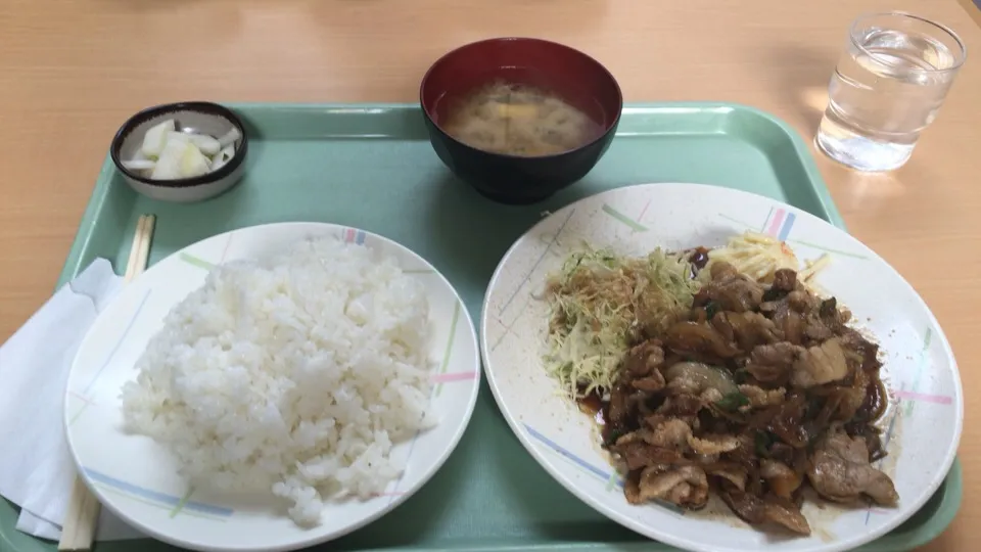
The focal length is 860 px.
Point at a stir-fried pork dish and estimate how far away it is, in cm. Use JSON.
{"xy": [746, 402], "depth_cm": 38.0}
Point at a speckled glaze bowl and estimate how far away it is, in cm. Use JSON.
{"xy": [185, 123], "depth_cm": 51.7}
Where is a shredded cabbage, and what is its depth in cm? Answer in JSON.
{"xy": [610, 312], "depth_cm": 44.4}
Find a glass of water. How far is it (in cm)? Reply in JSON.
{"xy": [887, 90], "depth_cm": 52.5}
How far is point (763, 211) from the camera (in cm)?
47.9
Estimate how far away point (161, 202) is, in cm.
49.5
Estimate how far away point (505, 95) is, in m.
0.510
